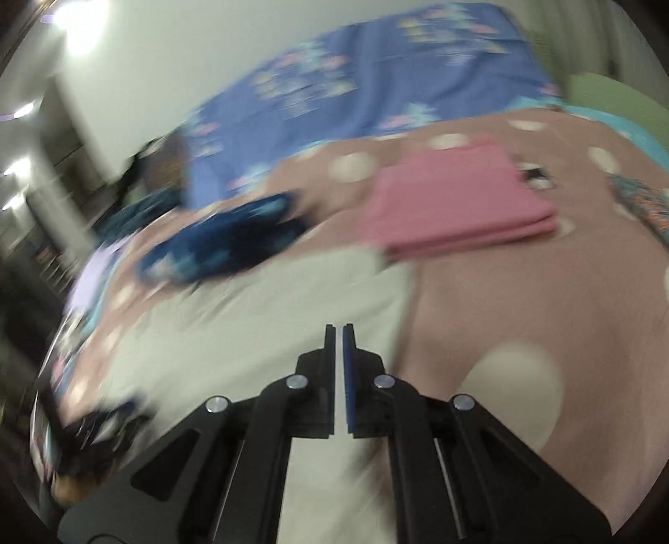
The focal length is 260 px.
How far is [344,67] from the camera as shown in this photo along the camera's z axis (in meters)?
0.693

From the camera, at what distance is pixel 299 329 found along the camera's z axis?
20.0 centimetres

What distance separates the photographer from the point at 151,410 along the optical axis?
20.0cm

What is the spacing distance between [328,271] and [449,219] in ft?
0.392

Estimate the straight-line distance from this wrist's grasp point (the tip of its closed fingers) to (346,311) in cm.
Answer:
5.9

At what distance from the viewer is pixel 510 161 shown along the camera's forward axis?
26.0 cm

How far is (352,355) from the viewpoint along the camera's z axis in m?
0.098

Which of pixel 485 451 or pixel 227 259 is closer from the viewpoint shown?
pixel 485 451

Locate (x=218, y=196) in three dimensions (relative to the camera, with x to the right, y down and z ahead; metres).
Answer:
(-0.439, -0.256, 0.863)

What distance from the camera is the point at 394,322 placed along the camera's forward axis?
6.50 inches

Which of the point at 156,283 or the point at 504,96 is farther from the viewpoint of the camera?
the point at 504,96

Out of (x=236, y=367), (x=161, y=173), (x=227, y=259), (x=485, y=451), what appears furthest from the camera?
(x=161, y=173)

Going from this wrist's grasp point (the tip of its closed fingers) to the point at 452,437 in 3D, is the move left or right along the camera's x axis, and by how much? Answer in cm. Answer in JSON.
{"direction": "right", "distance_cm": 3.4}

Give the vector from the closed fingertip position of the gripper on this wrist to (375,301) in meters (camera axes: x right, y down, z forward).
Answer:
(0.027, -0.010, 0.054)

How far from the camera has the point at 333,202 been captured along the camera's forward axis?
1.513ft

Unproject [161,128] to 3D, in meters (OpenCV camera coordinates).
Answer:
(-0.942, -0.741, 1.003)

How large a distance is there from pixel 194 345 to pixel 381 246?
0.225m

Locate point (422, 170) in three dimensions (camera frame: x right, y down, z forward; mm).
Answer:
(120, -131, 326)

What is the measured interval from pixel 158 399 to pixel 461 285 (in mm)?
324

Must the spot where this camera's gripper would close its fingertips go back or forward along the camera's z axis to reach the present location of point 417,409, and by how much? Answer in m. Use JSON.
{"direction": "back", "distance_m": 0.064}

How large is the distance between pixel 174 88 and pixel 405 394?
1.474m

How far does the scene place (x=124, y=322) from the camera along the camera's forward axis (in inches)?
16.93

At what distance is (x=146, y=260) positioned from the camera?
425mm

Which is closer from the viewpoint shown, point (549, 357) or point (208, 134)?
point (549, 357)

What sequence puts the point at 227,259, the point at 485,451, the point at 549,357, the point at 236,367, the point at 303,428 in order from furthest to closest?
the point at 227,259 → the point at 236,367 → the point at 549,357 → the point at 303,428 → the point at 485,451

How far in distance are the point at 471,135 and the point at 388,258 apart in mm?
380

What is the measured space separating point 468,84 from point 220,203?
2.912 ft
